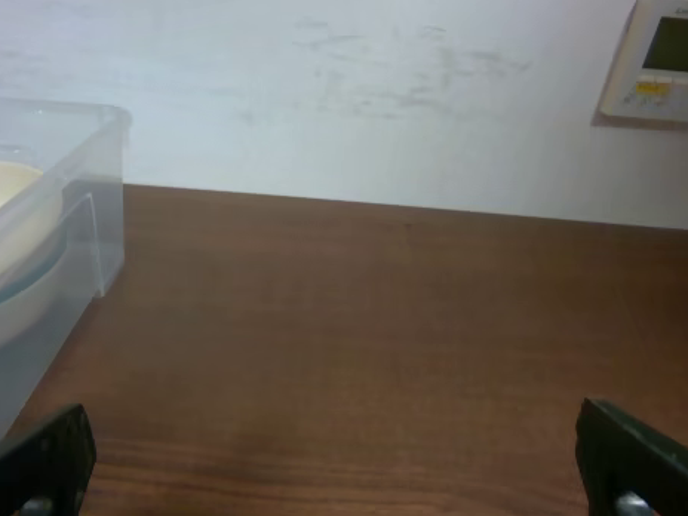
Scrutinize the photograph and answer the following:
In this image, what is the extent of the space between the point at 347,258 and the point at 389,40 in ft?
0.81

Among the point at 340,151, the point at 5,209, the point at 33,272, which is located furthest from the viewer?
the point at 340,151

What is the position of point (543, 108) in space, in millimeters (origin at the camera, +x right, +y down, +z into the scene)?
(234, -176, 573)

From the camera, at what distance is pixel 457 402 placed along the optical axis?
0.34m

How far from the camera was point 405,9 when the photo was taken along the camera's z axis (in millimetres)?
515

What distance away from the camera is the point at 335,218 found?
57.2 centimetres

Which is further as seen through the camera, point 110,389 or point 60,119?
point 60,119

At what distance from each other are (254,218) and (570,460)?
38.8 cm

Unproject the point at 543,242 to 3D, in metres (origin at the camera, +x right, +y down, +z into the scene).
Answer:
(0.236, -0.019, 0.581)

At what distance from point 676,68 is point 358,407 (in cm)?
52.6

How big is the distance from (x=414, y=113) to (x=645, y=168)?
0.30 meters

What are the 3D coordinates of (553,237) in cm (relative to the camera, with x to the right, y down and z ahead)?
(25.3, -2.4, 59.2)

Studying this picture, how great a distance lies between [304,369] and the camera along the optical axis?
34.9 centimetres

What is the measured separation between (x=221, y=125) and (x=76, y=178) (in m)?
0.29

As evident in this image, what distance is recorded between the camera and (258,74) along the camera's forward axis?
0.55m

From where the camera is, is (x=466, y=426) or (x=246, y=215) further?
(x=246, y=215)

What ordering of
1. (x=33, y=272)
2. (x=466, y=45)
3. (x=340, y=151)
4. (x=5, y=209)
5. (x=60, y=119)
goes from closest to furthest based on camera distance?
(x=5, y=209) < (x=33, y=272) < (x=60, y=119) < (x=466, y=45) < (x=340, y=151)

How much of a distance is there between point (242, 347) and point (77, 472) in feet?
0.90

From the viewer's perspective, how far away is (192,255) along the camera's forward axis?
18.33 inches

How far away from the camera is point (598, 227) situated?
2.083 feet

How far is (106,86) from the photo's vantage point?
54.5cm

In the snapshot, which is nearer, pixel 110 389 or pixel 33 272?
pixel 33 272

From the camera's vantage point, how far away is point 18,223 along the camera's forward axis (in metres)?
0.23
